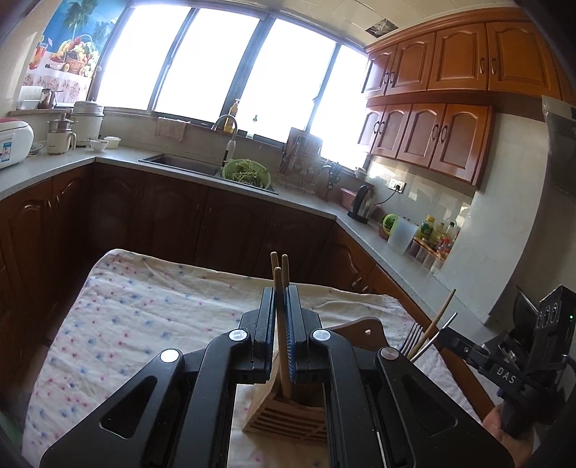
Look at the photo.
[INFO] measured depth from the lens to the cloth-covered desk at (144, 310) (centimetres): 31
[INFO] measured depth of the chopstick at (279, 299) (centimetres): 12
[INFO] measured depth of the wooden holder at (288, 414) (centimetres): 16
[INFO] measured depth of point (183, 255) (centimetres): 122
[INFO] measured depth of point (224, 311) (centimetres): 39
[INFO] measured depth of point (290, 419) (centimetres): 16
